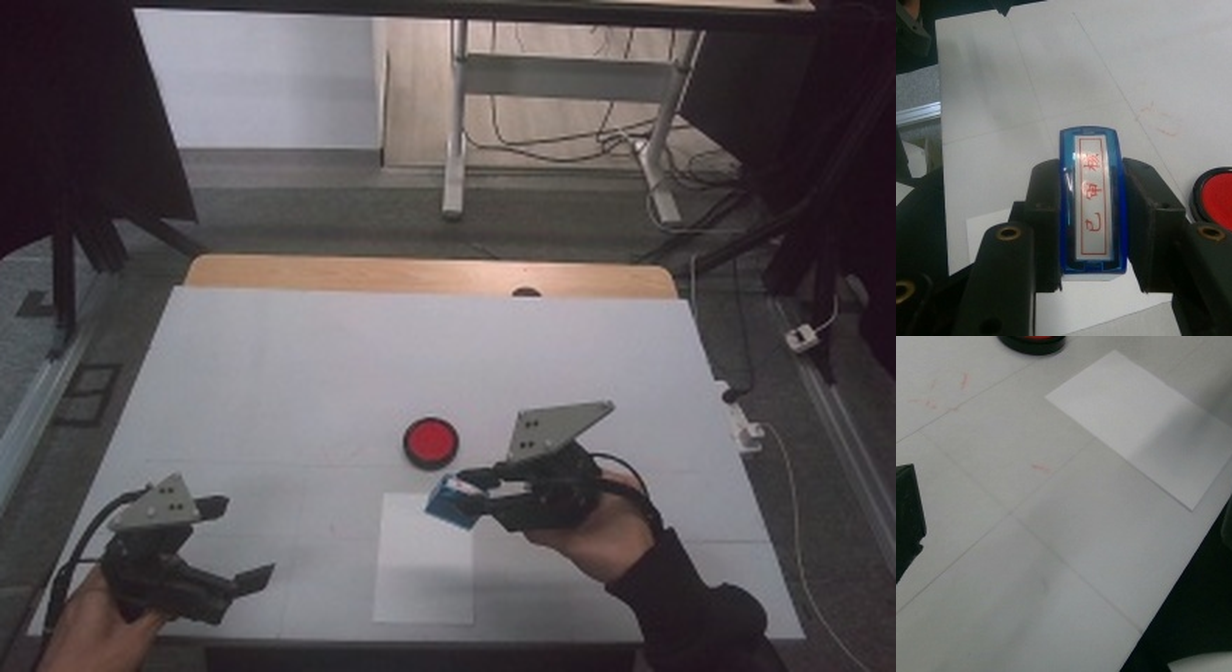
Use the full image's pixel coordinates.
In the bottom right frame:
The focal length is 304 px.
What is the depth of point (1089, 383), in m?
0.267
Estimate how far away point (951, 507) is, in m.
0.190
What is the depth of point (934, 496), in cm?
19.1
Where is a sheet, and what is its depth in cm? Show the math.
Pixel: (1144, 425)
Endpoints: (1078, 373), (1218, 473)
Span in the image = √((1218 - 1078)² + (473 - 373)²) = 172 px
Actual span ≈ 14.6 cm
Depth = focal length · actual span / span in the image = 304 · 14.6 / 172 = 25.8 cm
